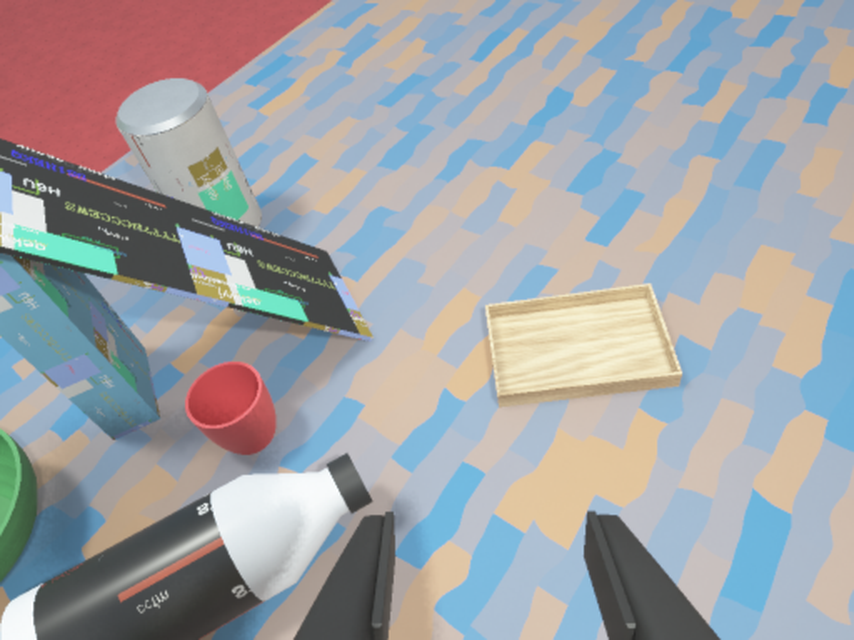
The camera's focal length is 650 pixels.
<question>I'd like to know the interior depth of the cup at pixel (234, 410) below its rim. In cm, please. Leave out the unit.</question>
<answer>4</answer>
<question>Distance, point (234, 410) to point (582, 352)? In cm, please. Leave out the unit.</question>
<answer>23</answer>
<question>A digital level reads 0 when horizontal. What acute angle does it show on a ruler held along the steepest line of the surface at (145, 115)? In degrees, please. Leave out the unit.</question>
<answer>0</answer>
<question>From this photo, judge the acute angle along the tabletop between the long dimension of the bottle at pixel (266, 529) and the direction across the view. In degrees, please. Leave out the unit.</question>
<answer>29</answer>
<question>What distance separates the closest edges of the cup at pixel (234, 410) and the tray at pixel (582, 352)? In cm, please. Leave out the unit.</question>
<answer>14</answer>
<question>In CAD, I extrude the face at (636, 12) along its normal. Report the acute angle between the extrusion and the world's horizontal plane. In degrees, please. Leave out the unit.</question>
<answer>90</answer>
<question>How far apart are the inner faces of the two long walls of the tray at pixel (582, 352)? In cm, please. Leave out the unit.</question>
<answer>7</answer>
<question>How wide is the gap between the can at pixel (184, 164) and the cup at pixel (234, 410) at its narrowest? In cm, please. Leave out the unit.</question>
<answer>15</answer>
